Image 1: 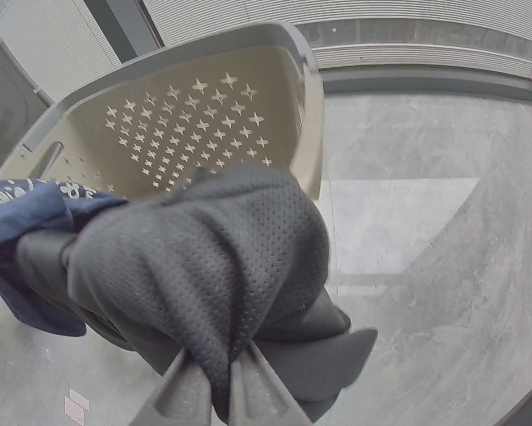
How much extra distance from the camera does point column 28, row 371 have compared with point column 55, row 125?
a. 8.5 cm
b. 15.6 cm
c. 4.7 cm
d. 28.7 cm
a.
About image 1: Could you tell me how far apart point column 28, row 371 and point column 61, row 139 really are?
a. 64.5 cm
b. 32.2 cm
a.
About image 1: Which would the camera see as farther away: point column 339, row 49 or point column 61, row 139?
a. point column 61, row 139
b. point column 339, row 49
b.
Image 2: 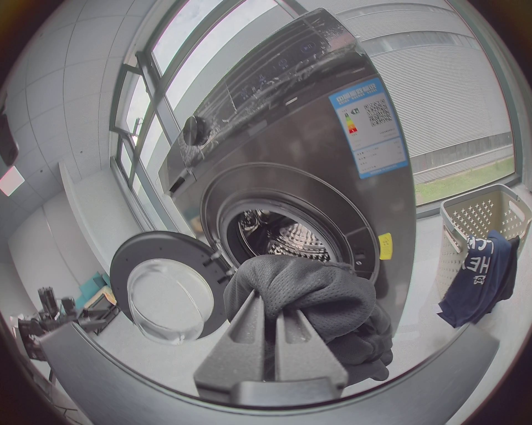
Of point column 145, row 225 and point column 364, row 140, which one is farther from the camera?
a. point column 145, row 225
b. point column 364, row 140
a.
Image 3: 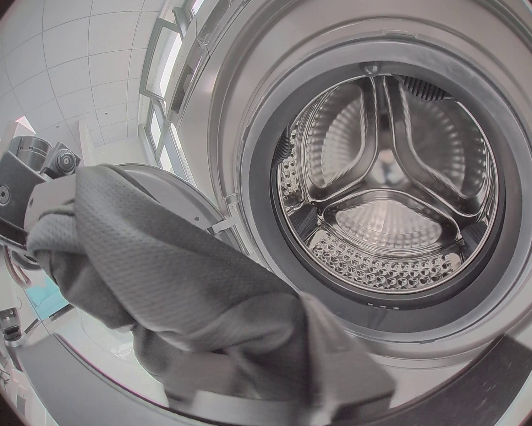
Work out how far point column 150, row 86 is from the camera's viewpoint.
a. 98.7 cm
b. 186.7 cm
b.
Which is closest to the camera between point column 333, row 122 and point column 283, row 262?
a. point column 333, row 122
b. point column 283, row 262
b.
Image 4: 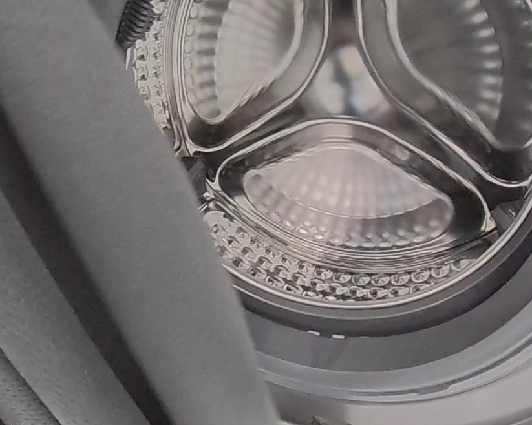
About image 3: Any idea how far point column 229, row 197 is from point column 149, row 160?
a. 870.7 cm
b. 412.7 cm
b.
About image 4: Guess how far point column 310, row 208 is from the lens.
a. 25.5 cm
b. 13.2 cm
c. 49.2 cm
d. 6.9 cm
c.
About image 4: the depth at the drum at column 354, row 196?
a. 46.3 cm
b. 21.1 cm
a.
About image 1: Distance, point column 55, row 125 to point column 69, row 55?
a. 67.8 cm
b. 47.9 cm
a.
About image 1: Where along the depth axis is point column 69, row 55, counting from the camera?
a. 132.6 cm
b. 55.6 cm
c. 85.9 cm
b.
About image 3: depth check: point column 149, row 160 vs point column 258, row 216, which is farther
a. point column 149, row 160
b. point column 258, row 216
a.
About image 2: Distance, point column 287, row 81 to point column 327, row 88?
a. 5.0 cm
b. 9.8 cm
a.
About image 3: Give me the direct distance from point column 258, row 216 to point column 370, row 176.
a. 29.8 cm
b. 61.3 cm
a.
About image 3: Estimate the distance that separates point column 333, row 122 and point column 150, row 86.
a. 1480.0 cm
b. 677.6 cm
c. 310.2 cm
c.
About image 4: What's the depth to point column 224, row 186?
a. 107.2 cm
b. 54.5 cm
b.
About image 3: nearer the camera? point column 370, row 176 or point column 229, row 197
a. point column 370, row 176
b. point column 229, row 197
b.
